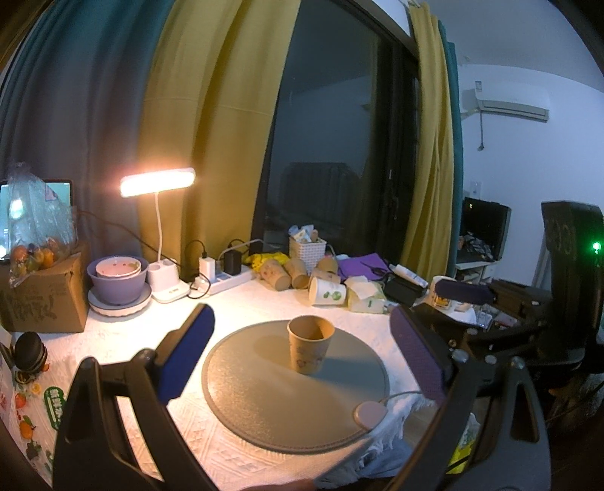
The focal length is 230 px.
How far off is the brown paper cup located at (310, 349) from whoever took this picture? No need to be exact.
Answer: 32cm
I want to know how far the spot at pixel (397, 219) is from the camera. No need to be exact.
Answer: 123cm
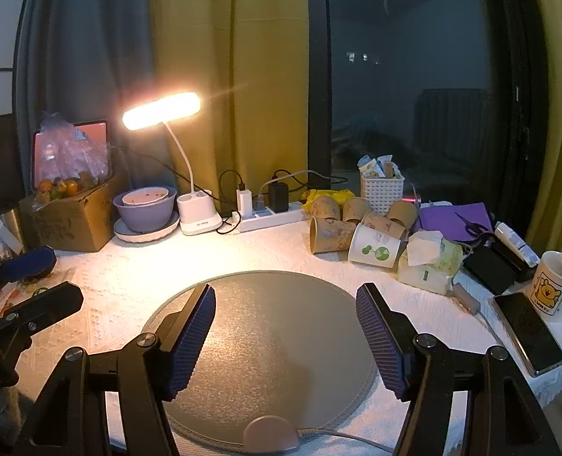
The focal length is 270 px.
How far off is the spot at pixel (218, 274) from whoever took this picture? No need to be exact.
Answer: 46cm
I want to know how far the mat located at (263, 323) is from the camera. No need to be exact.
Answer: 35cm
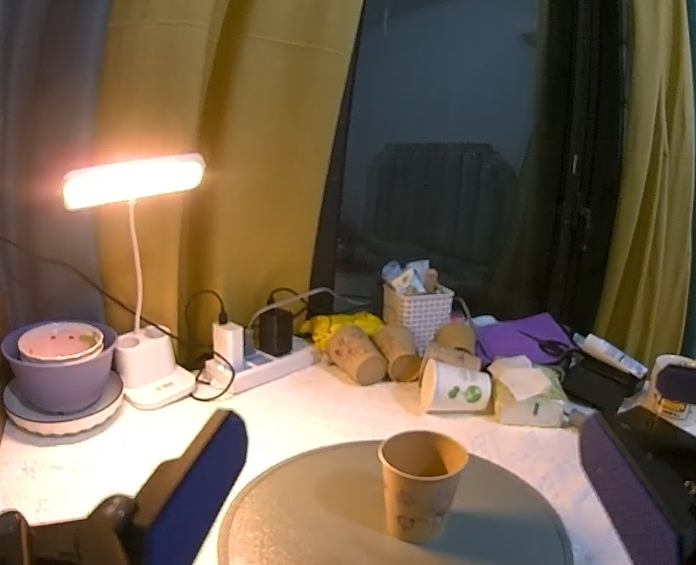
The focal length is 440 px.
How far off is the brown paper cup located at (422, 486) from whoever took this picture? No need to be exact.
Answer: 30cm
I want to know how far the spot at pixel (452, 197) is from the camera. No need to be exact.
Answer: 103cm
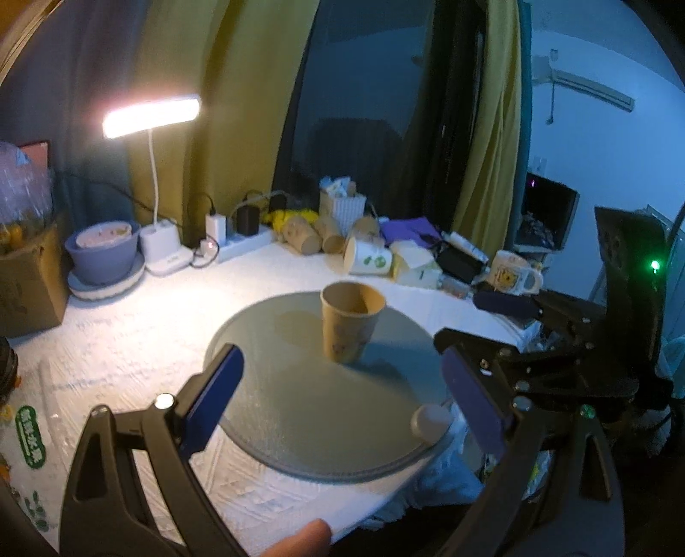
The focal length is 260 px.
How far off is the spot at pixel (251, 178) from whoever took this picture? No need to be exact.
Answer: 55cm
I want to know how far the round grey mat located at (300, 407) is from the camera. No need to be exact.
Answer: 25cm
